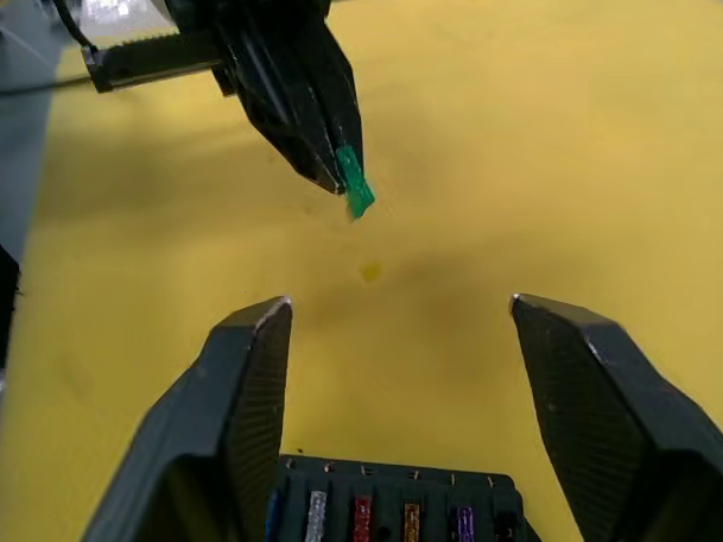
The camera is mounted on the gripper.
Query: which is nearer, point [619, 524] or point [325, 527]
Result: point [619, 524]
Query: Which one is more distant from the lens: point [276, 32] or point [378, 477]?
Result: point [378, 477]
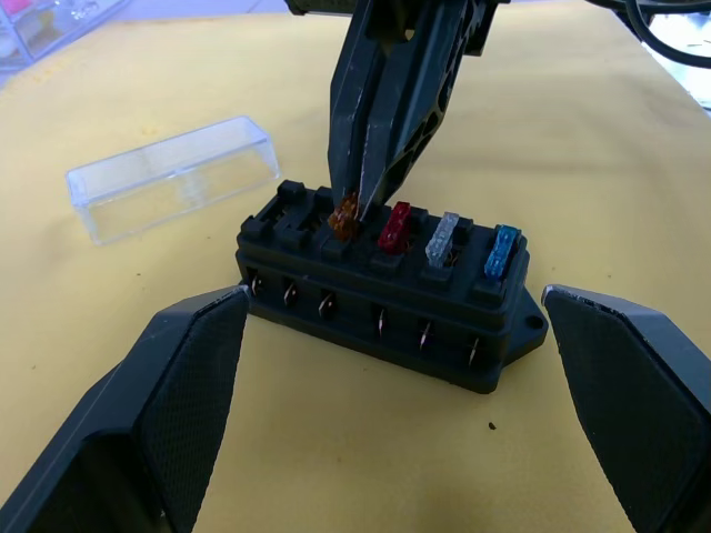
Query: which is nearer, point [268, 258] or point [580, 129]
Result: point [268, 258]
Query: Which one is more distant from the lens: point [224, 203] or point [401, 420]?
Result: point [224, 203]
